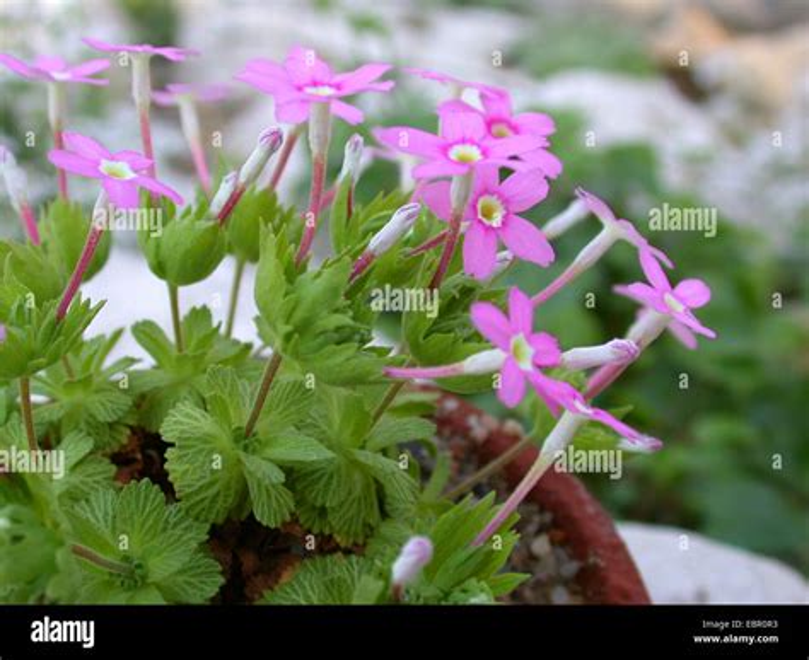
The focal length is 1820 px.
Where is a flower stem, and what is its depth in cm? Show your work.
Location: (535, 471)
Opposite edges: (478, 544), (577, 415)
Span in the image = sqrt((577 - 478)^2 + (544 - 415)^2) = 163 px
True span ≈ 2.8 cm
Depth = focal length * true span / span in the image = 1820 * 2.8 / 163 = 31.3 cm
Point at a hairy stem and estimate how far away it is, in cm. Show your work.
Location: (313, 207)
Opposite edges: (299, 263), (323, 156)
Span in the image = sqrt((323 - 299)^2 + (263 - 156)^2) = 110 px
True span ≈ 1.9 cm
Depth = focal length * true span / span in the image = 1820 * 1.9 / 110 = 31.4 cm
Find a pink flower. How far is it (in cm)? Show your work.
Location: (458, 145)
Opposite edges: (374, 135), (538, 145)
Span in the image = sqrt((538 - 374)^2 + (145 - 135)^2) = 164 px
True span ≈ 2.7 cm
Depth = focal length * true span / span in the image = 1820 * 2.7 / 164 = 30.0 cm
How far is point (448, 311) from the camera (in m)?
0.310
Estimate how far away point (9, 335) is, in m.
0.292
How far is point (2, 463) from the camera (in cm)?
30.7
